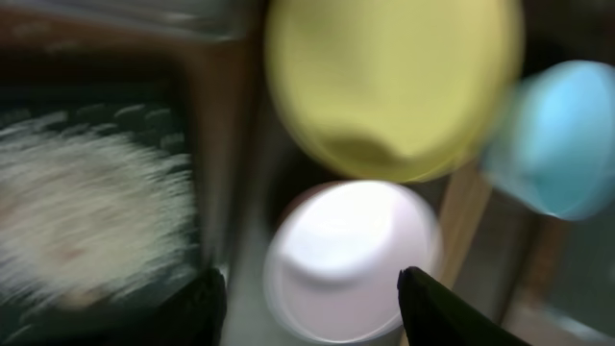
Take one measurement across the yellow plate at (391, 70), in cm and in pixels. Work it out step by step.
True size ≈ 18.1 cm
Edges: (271, 90), (503, 90)
Size in the image = 503 - 271 = 232 px
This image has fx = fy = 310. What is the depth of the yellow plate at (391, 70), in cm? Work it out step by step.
Distance from the camera = focal length × true size / size in the image = 310 × 18.1 / 232 = 24.2 cm
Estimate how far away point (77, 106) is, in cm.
18.7
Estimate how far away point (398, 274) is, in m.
0.249
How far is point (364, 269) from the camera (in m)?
0.267
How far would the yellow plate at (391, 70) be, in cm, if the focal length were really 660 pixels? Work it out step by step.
Distance from the camera = focal length × true size / size in the image = 660 × 18.1 / 232 = 51.5 cm
